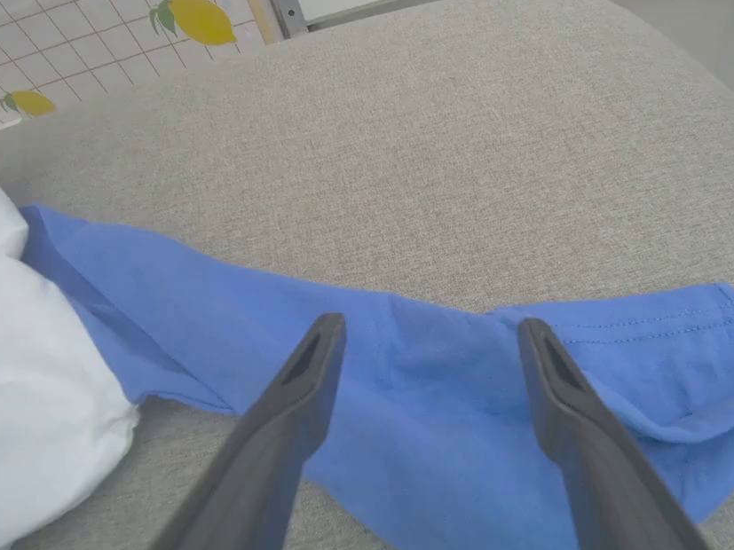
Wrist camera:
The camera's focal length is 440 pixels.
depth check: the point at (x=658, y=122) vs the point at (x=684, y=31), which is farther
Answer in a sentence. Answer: Of the two, the point at (x=658, y=122) and the point at (x=684, y=31), the farther is the point at (x=684, y=31).
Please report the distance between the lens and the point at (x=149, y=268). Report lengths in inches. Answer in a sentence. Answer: From the lens, the point at (x=149, y=268) is about 7.8 inches away.
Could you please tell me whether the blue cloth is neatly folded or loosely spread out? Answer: Loosely spread out
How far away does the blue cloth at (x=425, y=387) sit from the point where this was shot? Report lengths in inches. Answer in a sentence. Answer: The blue cloth at (x=425, y=387) is at a depth of 6.2 inches.
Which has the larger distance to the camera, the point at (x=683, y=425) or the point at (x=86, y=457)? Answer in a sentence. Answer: Between the point at (x=683, y=425) and the point at (x=86, y=457), the more distant from the lens is the point at (x=86, y=457).
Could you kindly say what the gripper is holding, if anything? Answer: It isn't holding anything
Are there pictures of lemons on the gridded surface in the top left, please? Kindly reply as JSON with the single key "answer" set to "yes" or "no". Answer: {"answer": "yes"}
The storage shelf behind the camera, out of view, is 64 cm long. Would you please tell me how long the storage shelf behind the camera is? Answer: 64 cm
